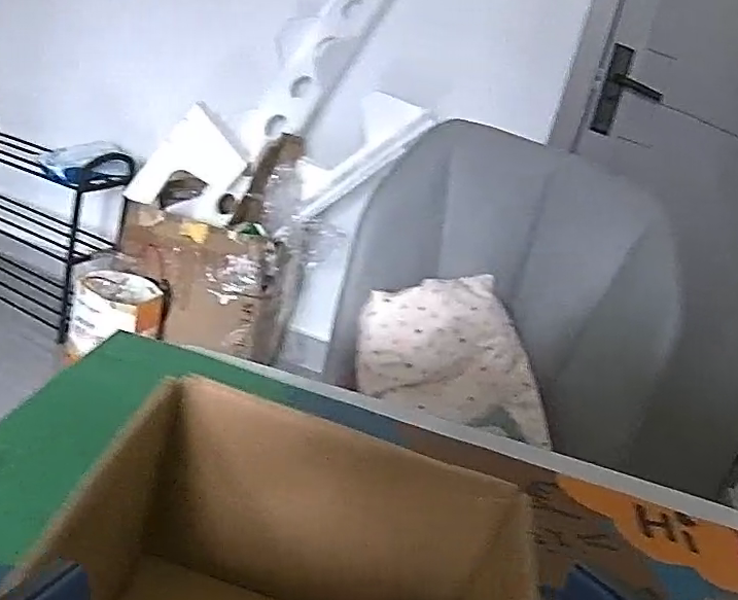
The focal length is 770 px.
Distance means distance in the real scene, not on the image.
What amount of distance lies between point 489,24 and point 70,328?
1289 mm

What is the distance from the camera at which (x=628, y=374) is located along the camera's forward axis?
40.21 inches

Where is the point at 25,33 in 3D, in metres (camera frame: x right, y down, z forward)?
(-1.016, -0.831, 2.059)

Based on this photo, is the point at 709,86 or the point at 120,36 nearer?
the point at 709,86

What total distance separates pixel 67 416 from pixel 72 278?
61.09 inches

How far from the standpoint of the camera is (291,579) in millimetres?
335

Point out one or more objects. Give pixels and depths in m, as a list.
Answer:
- grey armchair (523,286): 1.117 m
- open cardboard box (317,513): 0.324 m
- shoe rack (8,224): 2.225 m

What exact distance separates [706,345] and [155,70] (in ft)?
5.558

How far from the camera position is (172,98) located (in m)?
2.037

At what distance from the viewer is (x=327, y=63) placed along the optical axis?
1847 mm

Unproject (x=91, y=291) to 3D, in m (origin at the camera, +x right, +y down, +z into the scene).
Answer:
(-0.655, -0.029, 1.739)

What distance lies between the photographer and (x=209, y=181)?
1.821m

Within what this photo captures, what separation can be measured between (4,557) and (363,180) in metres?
1.658

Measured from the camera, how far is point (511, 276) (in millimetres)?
1115

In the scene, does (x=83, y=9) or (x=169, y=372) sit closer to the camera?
(x=169, y=372)

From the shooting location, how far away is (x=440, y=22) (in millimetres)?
1866

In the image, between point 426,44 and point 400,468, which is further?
point 426,44

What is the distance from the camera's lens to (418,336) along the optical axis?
98.1cm
